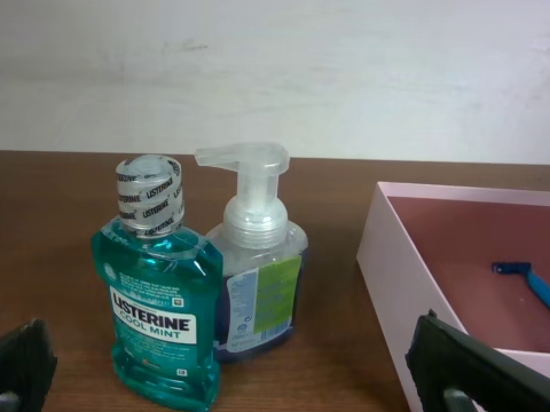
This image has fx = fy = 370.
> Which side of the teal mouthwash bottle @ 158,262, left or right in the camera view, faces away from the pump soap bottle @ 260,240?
left
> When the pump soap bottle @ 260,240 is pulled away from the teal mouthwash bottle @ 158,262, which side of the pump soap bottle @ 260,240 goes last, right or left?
left
